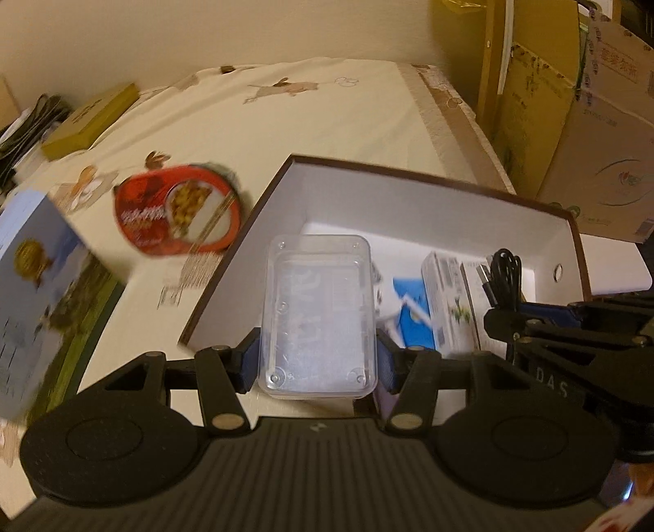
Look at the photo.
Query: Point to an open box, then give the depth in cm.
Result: (228,282), 27 cm
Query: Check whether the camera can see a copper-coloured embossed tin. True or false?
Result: False.
